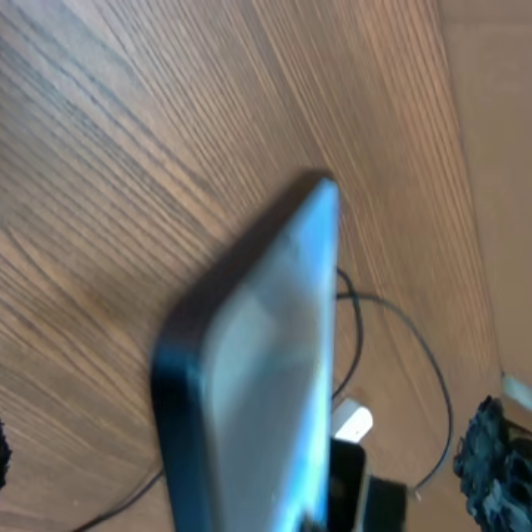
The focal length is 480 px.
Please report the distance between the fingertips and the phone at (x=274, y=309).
0.030 m, roughly.
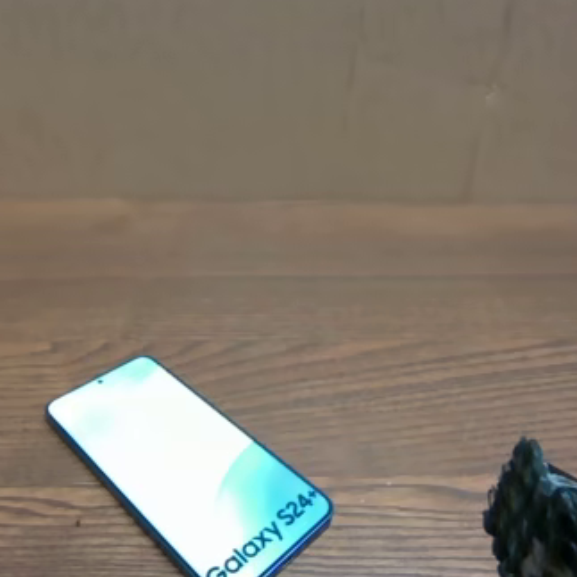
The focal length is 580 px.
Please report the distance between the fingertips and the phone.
0.196 m, roughly.
